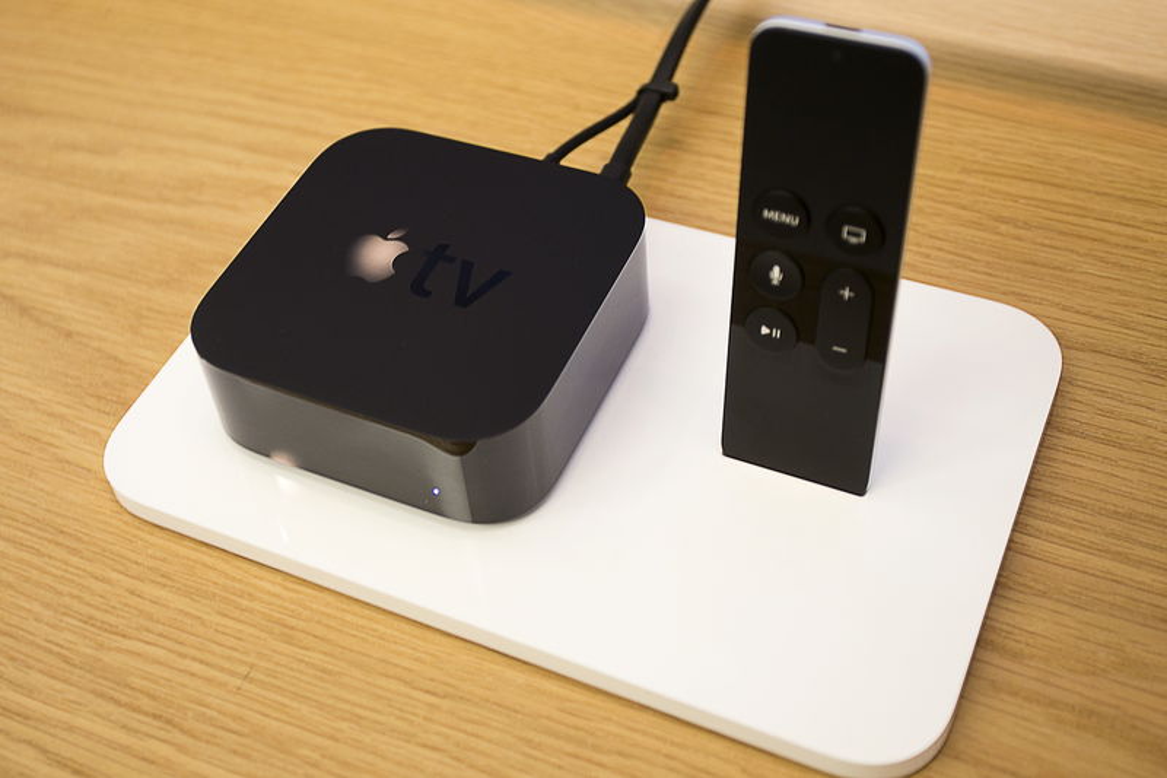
the apple tv box how wide
10.2 cm.
What's the actual width across the black remote control at (x=819, y=244)?
3.7 cm.
How far are the apple tv box at (x=428, y=323) and the black remote control at (x=819, y=244) from each other?
10.7 cm.
depth of the black remote control at (x=819, y=244)
51.1 cm.
